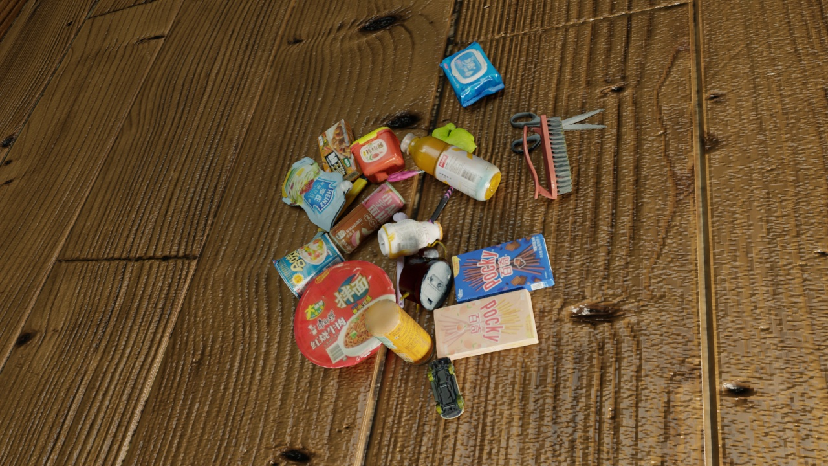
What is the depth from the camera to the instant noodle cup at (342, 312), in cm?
101.2
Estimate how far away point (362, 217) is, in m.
1.082
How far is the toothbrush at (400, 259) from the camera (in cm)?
105.9
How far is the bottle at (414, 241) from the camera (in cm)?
103.5
